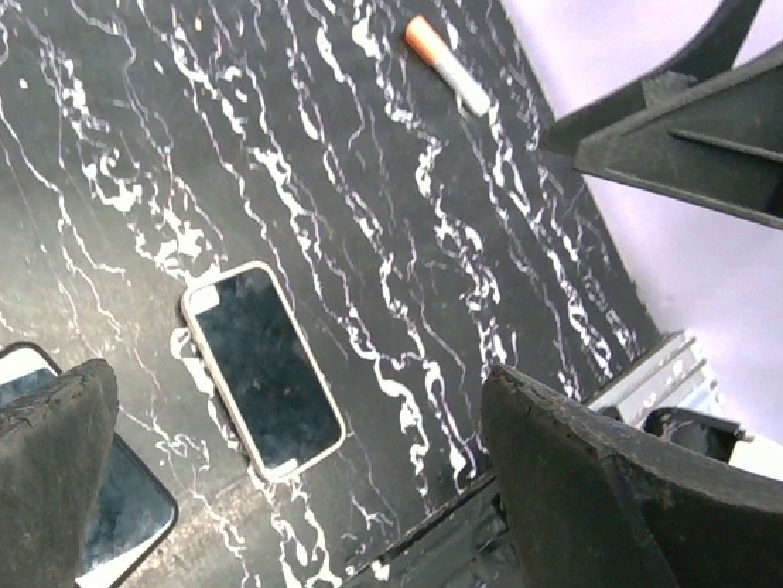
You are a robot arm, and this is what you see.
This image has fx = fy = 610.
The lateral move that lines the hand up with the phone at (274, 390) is 2.1 centimetres to the left.
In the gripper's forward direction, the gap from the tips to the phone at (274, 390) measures 15.3 centimetres.
